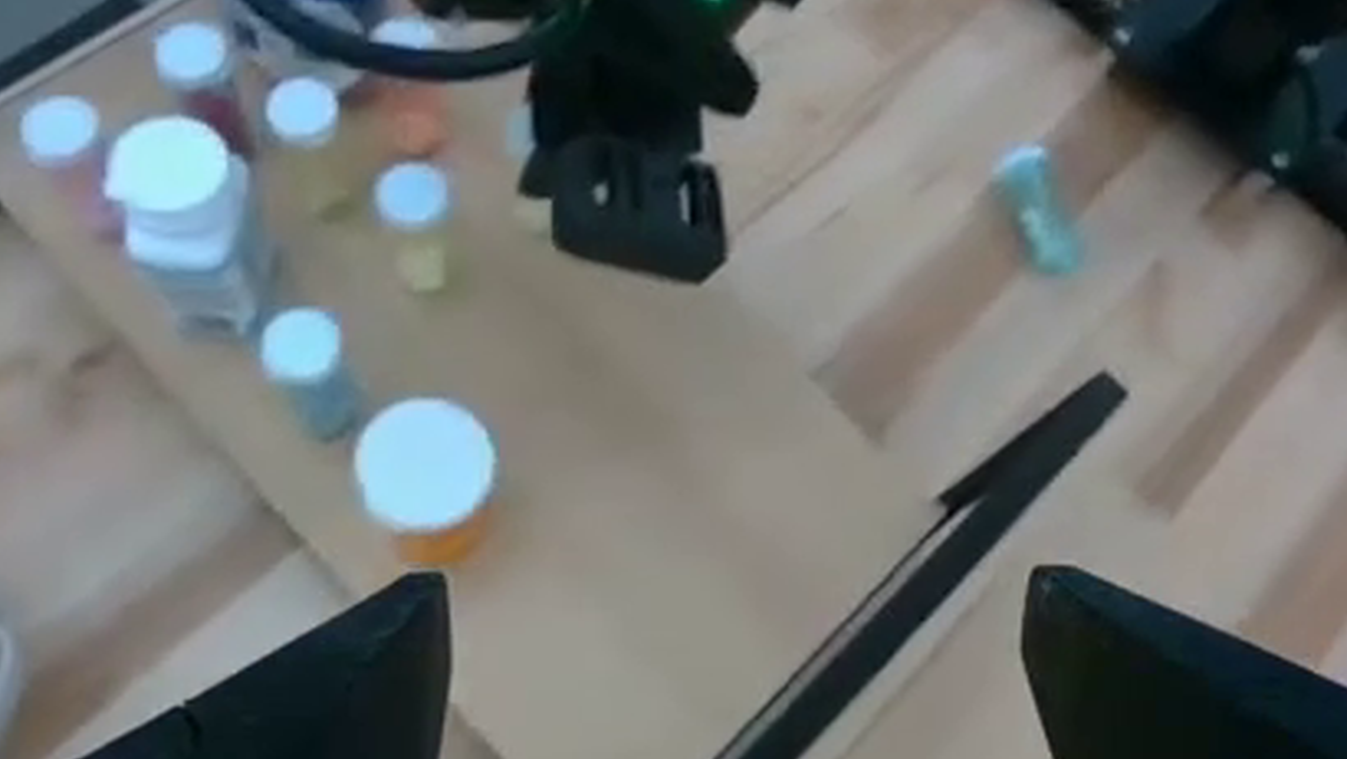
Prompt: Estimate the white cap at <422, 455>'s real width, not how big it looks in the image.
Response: 1.8 inches

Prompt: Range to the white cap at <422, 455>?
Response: 13.8 inches

